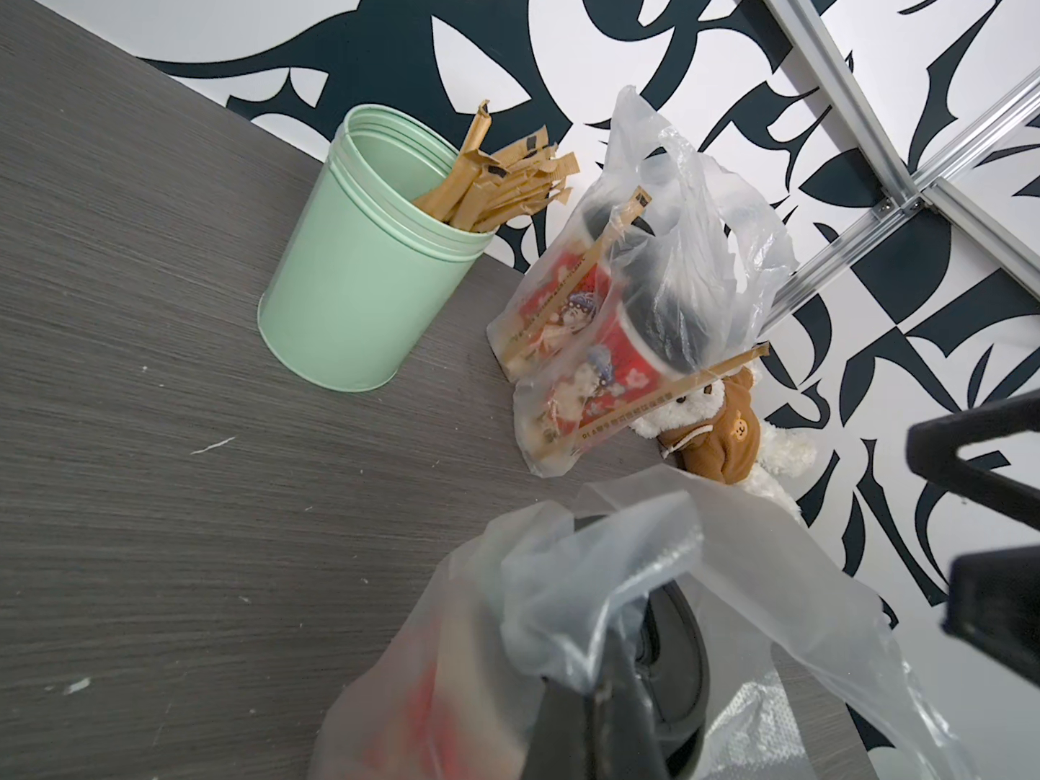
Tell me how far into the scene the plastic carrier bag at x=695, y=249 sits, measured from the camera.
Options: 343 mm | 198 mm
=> 343 mm
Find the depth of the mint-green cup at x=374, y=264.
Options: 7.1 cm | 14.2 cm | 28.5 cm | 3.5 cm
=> 28.5 cm
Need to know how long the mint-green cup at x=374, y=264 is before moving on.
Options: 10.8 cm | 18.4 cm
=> 18.4 cm
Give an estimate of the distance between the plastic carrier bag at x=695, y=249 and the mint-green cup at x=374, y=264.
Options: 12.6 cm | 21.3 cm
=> 21.3 cm
